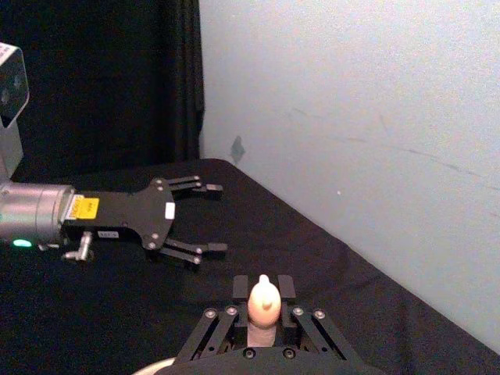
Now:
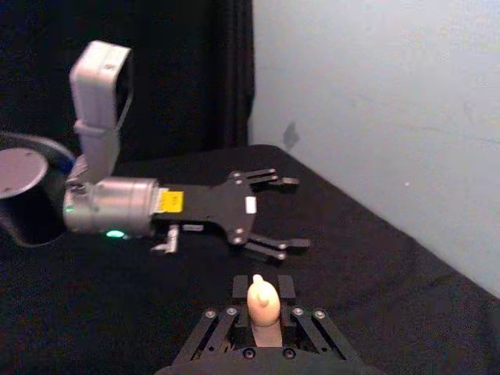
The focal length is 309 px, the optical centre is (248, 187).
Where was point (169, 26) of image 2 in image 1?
[116, 39]
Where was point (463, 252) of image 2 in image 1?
[388, 254]
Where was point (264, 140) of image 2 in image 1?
[214, 154]
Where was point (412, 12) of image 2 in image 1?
[334, 33]
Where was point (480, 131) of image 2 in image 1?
[393, 141]
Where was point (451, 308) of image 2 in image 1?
[374, 306]
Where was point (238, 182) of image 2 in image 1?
[159, 188]
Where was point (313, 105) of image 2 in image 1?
[256, 119]
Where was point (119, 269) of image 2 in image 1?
[43, 284]
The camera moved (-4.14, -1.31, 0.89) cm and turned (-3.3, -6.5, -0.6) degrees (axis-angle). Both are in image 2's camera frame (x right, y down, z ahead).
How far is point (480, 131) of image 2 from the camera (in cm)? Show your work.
Match in image 1: (393, 141)
Lens distortion: small
Corrected for the turn = (393, 141) rotated by (3.3, 6.5, 0.6) degrees = (441, 121)
Disparity in x = 441 - 480 = -39 px
Pixels from centre = 441 - 248 = 193 px
Depth = (focal length * move right - pixels from centre * move ahead) / disparity = (309 * (-4.14) - 193 * 0.89) / (-39) = (-1279.26 - 171.77) / (-39) = -1451.03 / (-39) = 37.2 cm
